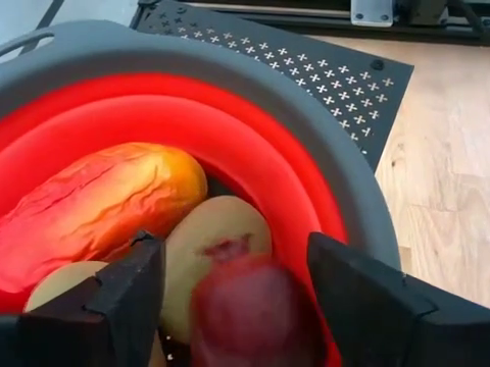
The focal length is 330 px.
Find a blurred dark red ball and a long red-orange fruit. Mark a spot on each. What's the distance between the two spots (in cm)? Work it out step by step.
Blurred dark red ball: pixel (253, 312), depth ~ 9.2 cm
Long red-orange fruit: pixel (89, 220), depth ~ 14.2 cm
Gap across the image ~ 6.7 cm
Depth gap = 14.2 - 9.2 = 5.0 cm
Distance = sqrt(gap across the image**2 + depth gap**2) = sqrt(6.7**2 + 5.0**2) = 8.4 cm
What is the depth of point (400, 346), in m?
0.062
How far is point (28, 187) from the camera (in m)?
0.168
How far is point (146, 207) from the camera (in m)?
0.151
